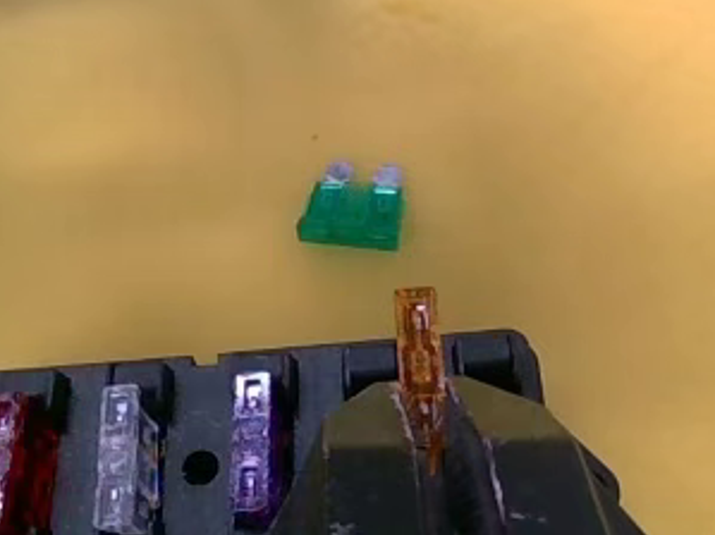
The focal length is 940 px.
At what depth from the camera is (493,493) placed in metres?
0.07

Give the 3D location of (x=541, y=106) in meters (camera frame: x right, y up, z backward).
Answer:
(0.035, 0.030, -0.180)

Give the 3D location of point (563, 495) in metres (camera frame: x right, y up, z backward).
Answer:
(0.016, -0.017, -0.071)

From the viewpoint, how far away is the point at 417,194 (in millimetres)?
171

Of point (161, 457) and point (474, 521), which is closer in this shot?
point (474, 521)

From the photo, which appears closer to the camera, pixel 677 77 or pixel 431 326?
pixel 431 326

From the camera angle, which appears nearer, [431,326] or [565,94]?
[431,326]

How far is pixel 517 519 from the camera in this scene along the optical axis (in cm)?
6.8

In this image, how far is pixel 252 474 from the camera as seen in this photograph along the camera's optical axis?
11.9 cm

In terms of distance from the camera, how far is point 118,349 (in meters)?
0.16

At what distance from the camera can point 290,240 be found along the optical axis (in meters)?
0.17

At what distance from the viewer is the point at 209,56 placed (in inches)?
7.67

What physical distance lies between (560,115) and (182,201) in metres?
0.07

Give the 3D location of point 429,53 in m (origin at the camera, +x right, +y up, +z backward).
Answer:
(0.014, 0.042, -0.190)

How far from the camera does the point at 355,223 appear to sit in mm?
166

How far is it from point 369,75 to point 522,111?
0.03m

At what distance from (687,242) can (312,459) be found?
0.10m

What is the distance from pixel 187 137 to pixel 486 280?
6.6 centimetres

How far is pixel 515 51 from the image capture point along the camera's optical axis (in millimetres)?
188

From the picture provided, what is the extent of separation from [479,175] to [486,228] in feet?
0.04

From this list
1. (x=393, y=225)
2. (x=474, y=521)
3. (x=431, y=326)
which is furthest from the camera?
(x=393, y=225)

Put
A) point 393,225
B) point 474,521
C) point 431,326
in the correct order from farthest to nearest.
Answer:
point 393,225 → point 431,326 → point 474,521
